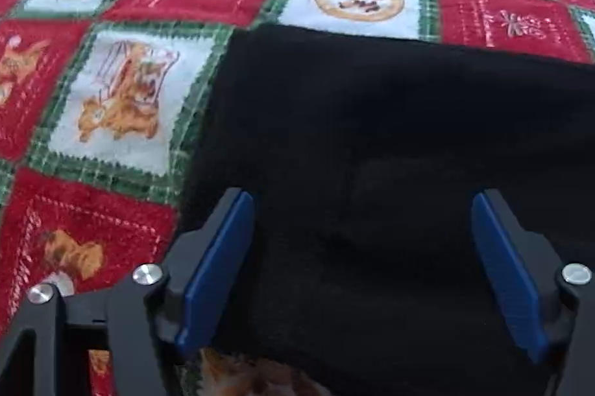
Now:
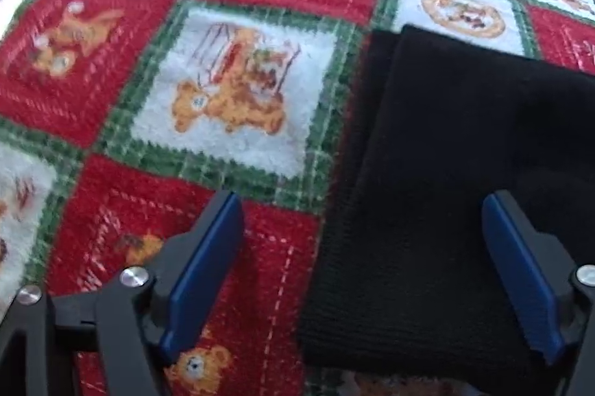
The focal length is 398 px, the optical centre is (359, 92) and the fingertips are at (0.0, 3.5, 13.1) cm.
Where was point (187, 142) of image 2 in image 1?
[86, 151]
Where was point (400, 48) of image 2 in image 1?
[250, 46]
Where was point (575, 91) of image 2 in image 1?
[446, 70]
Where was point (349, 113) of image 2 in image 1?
[206, 114]
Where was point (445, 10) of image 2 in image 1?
out of view
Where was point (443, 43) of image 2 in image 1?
[294, 35]
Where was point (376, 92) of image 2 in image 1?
[221, 92]
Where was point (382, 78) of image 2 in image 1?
[230, 78]
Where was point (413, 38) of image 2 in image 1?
[265, 35]
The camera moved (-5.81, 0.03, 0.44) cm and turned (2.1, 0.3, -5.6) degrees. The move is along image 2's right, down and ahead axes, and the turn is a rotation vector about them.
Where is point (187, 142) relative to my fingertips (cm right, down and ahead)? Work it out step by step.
Same point in image 1: (86, 151)
Lens distortion: too large to triangulate
Estimated depth ≈ 13.6 cm
Right of the camera ≈ -6.3 cm
Down from the camera ≈ 1.8 cm
Offset = (right, down, depth) - fingertips = (-6.3, 1.8, 13.6) - (0.0, 3.5, 13.1) = (-6.3, -1.7, 0.5) cm
Between the fingers? no
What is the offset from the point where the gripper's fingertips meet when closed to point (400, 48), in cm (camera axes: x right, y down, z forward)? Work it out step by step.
Same point in image 1: (250, 46)
Lens distortion: small
With the camera's turn undone = (250, 46) rotated by (-2.1, -0.3, 5.6) degrees = (252, 50)
Disparity in x = 252 - 400 = -148 px
Pixels from centre = 252 - 359 = -107 px
Depth = (focal length × move right - pixels from centre × move ahead) / disparity = (398 × (-5.81) - (-107) × 0.44) / (-148) = (-2312.38 - (-47.08)) / (-148) = -2265.3 / (-148) = 15.3 cm
Right of the camera = (x - centre x) × depth / focal length = (400 - 359) × 15.3 / 398 = 1.6 cm
Down from the camera = (y - centre y) × depth / focal length = (48 - 92) × 15.3 / 398 = -1.7 cm
Offset = (right, down, depth) - fingertips = (1.6, -1.7, 15.3) - (0.0, 3.5, 13.1) = (1.6, -5.2, 2.2) cm
Between the fingers? no
